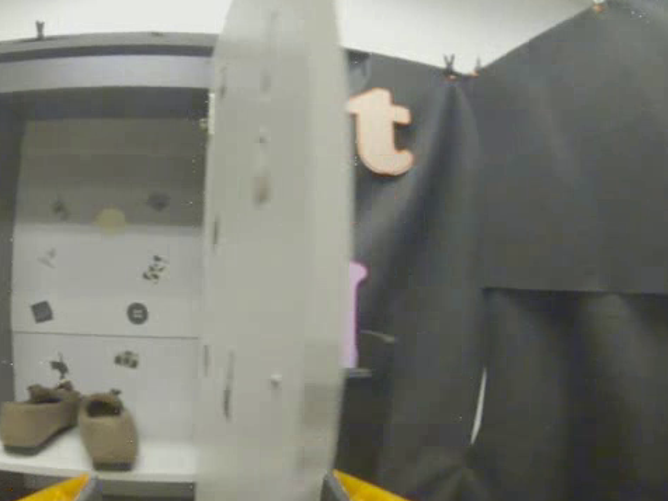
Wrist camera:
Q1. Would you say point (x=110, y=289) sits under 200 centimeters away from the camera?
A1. Yes

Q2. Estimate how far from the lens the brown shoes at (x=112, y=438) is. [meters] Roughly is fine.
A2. 0.47 meters

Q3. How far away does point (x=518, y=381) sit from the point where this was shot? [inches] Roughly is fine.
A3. 44 inches

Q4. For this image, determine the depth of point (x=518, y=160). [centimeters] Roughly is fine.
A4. 116 centimeters

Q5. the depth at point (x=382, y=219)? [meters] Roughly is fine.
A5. 1.20 meters

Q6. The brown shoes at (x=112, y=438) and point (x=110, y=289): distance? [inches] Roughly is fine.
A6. 13 inches

